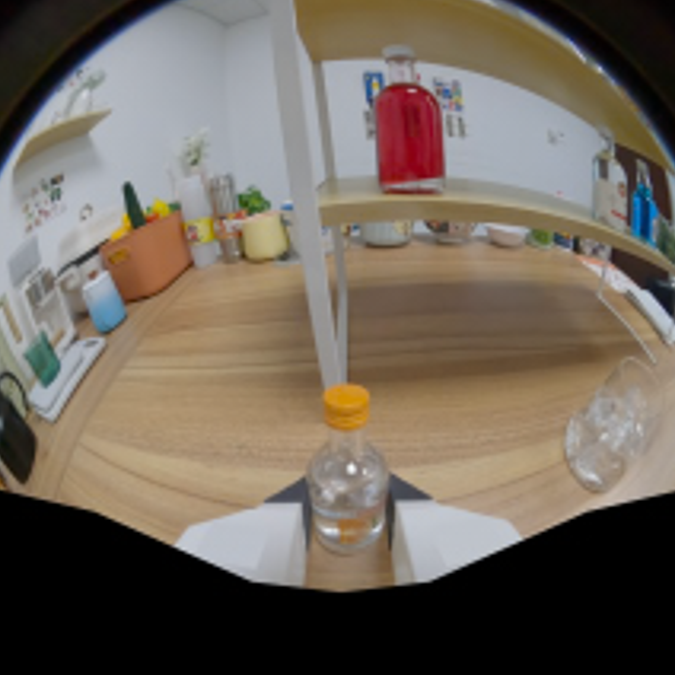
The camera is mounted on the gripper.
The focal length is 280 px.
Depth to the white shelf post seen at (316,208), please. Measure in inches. Its depth is about 5 in.
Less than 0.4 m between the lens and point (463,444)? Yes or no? Yes.
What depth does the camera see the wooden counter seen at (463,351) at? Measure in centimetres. It's about 26 cm away.
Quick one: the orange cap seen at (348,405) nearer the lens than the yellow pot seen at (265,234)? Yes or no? Yes.
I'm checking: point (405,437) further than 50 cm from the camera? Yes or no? No.
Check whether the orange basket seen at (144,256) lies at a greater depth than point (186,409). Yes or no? Yes.
